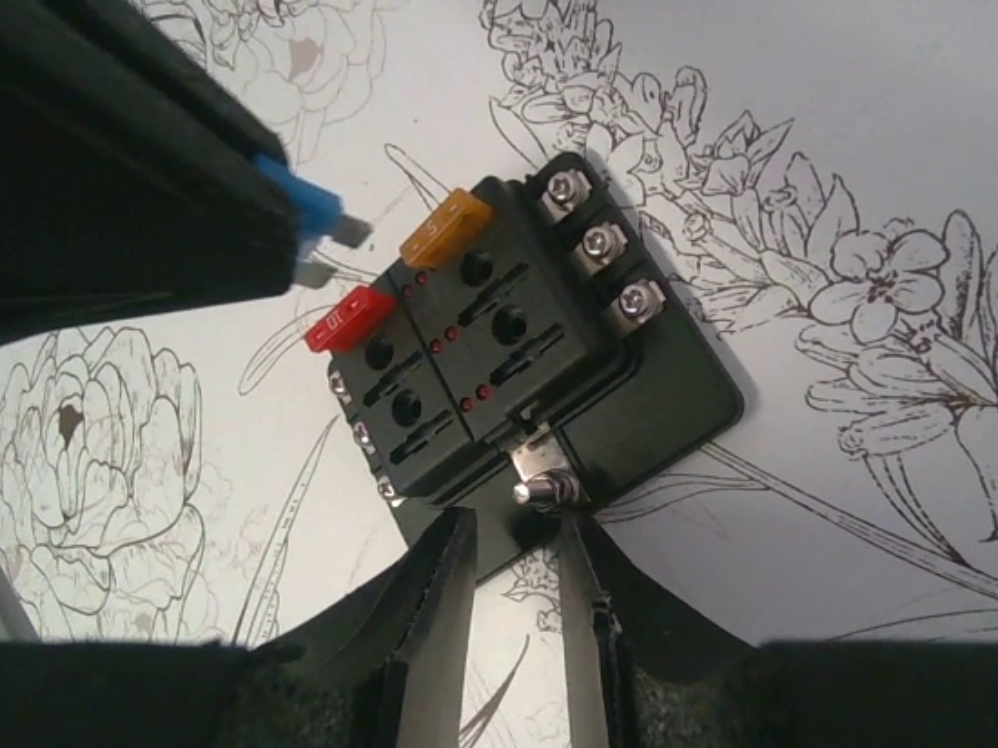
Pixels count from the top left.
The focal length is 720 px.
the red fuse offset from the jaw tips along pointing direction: 35 mm.
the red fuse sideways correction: 28 mm to the left.
